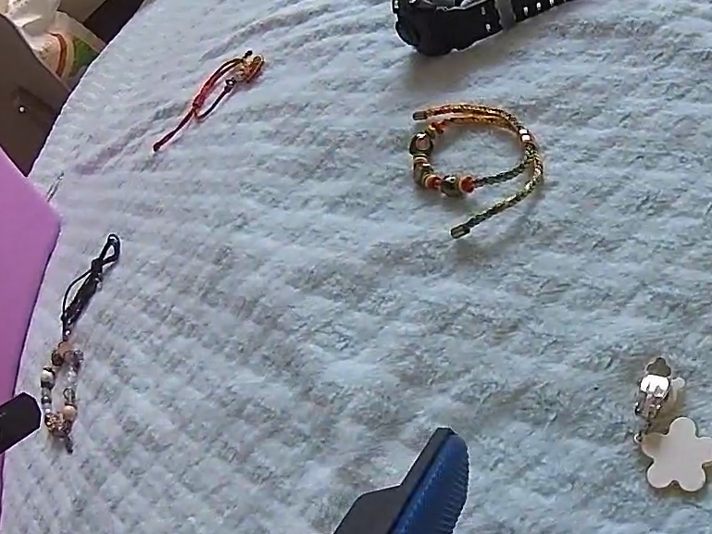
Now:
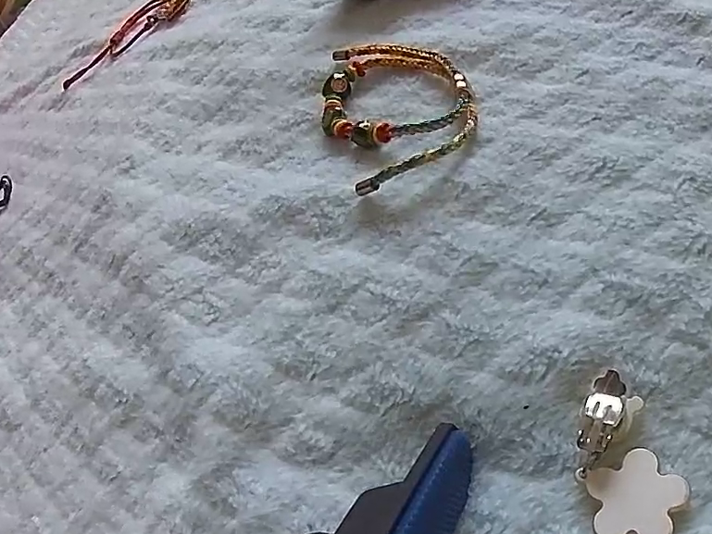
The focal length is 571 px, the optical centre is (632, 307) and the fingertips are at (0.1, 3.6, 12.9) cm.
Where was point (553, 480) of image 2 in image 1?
[619, 445]
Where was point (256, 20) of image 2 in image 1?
[335, 82]
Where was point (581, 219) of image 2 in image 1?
[633, 244]
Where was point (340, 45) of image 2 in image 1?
[417, 106]
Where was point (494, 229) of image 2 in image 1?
[565, 256]
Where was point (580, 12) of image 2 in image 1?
[618, 58]
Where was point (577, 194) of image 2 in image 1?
[628, 224]
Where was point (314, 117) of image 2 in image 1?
[405, 171]
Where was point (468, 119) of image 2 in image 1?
[535, 168]
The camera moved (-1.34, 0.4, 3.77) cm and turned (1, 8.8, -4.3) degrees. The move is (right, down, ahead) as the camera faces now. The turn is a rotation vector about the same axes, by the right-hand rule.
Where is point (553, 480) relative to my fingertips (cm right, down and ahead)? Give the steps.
Match in image 1: (619, 445)
Lens distortion: small
Corrected for the turn = (619, 445) rotated by (-1, -8.8, 4.3) degrees = (519, 453)
Shift in x = 519 - 553 = -34 px
Pixels from centre = 519 - 632 = -113 px
Depth = (focal length * move right - pixels from centre * move ahead) / shift = (571 * (-1.34) - (-113) * 3.77) / (-34) = (-765.14 - (-426.01)) / (-34) = -339.13 / (-34) = 10.0 cm
Right of the camera = (x - centre x) * depth / focal length = (553 - 632) * 10.0 / 571 = -1.4 cm
Down from the camera = (y - centre y) * depth / focal length = (480 - 307) * 10.0 / 571 = 3.0 cm
Offset = (right, down, depth) - fingertips = (-1.4, 3.0, 10.0) - (0.1, 3.6, 12.9) = (-1.5, -0.6, -2.9) cm
Between the fingers? maybe
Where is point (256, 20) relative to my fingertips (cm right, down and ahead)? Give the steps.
Match in image 1: (335, 82)
Lens distortion: too large to triangulate
Estimated depth: about 20.5 cm
Right of the camera: about -18.2 cm
Down from the camera: about -13.9 cm
Offset = (right, down, depth) - fingertips = (-18.2, -13.9, 20.5) - (0.1, 3.6, 12.9) = (-18.3, -17.5, 7.6) cm
Between the fingers? no
